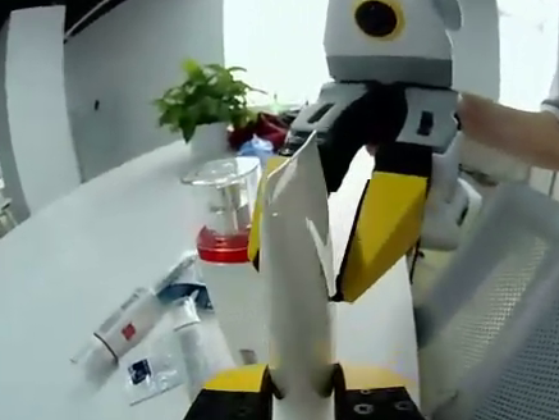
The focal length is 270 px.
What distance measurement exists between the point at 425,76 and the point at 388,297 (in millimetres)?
225

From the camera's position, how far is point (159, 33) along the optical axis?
202.0 cm

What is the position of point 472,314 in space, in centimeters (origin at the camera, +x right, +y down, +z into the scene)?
(16.8, 8.5, 17.9)

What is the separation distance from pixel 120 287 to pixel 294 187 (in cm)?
34.1

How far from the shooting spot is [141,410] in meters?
0.158

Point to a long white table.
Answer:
(24, 356)

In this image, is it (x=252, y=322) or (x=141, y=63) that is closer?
(x=252, y=322)

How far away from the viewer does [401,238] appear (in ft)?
0.299

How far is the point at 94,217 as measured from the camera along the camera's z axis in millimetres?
565

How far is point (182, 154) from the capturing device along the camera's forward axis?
1114 millimetres

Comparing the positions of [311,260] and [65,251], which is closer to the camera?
[311,260]

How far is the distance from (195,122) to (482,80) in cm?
214.0

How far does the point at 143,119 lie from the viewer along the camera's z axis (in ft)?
7.891

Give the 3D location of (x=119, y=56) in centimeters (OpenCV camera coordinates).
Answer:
(-166.6, -166.4, 214.9)

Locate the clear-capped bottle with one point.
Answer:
(223,247)

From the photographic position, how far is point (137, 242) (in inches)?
16.67

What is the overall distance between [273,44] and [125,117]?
5.380 feet

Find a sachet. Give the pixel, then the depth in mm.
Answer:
[156,365], 202 mm

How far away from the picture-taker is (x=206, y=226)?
148 millimetres

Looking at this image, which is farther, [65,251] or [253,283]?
[65,251]
